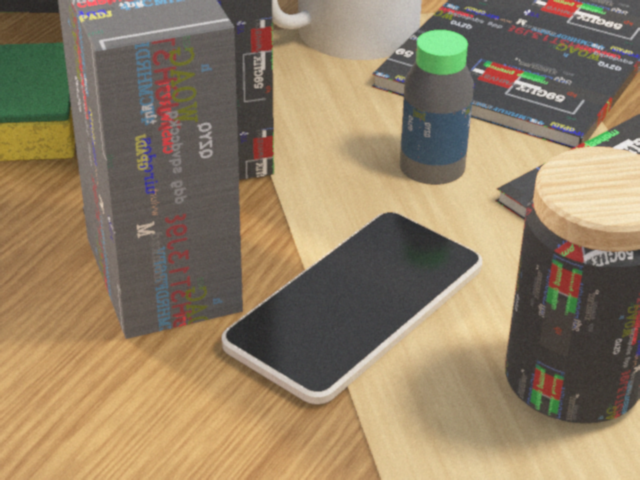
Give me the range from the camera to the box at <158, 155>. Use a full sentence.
The camera's distance to the box at <158, 155> comes out to 25.9 inches.

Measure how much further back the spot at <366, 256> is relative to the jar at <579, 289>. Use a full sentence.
Seen from the camera, the spot at <366, 256> lies further off than the jar at <579, 289> by about 5.9 inches.

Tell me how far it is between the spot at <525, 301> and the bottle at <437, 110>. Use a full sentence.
The 3D distance between the spot at <525, 301> and the bottle at <437, 110> comes to 7.5 inches.

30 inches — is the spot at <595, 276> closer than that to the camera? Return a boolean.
True

